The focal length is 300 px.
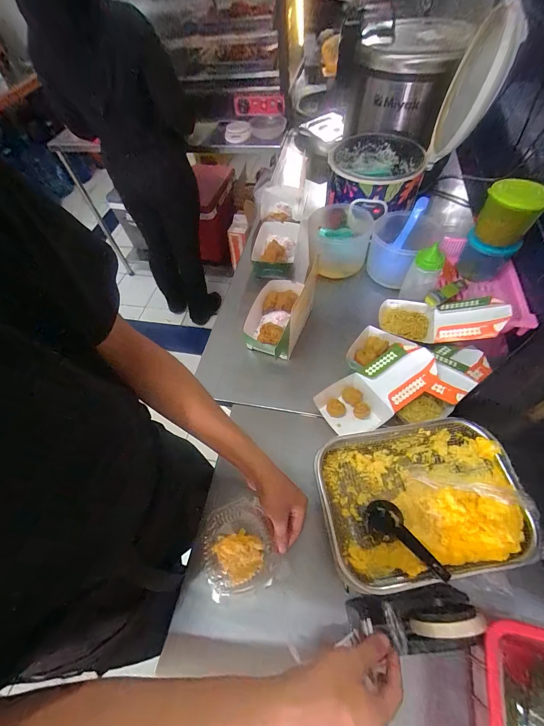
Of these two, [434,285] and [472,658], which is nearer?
[472,658]

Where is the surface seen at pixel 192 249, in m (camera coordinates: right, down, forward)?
(-0.404, -0.577, 1.532)

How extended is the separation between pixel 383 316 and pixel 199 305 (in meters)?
1.248

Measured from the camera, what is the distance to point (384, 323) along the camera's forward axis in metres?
0.726

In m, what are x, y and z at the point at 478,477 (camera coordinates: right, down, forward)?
(0.340, 0.188, 0.498)

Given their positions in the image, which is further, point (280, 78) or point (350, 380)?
point (280, 78)

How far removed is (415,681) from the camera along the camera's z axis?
1.540 ft

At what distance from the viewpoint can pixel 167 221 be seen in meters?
1.456

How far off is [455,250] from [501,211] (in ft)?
0.521

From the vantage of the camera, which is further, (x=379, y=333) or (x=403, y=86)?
(x=403, y=86)

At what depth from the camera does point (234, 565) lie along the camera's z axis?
473 millimetres

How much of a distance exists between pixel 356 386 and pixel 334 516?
252 millimetres

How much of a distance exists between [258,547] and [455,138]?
909mm

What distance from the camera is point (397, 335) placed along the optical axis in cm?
68.6

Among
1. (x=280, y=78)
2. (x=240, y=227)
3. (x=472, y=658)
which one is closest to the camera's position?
(x=472, y=658)

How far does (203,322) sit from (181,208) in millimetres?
627

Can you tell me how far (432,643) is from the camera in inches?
14.96

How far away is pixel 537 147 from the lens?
901 millimetres

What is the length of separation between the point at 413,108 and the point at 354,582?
44.82 inches

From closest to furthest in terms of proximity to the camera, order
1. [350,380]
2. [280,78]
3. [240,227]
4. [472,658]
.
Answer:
1. [472,658]
2. [350,380]
3. [280,78]
4. [240,227]

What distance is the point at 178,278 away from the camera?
166.6 cm

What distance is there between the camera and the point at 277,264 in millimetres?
820

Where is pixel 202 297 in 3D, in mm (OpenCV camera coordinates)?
(-392, -368, 1714)
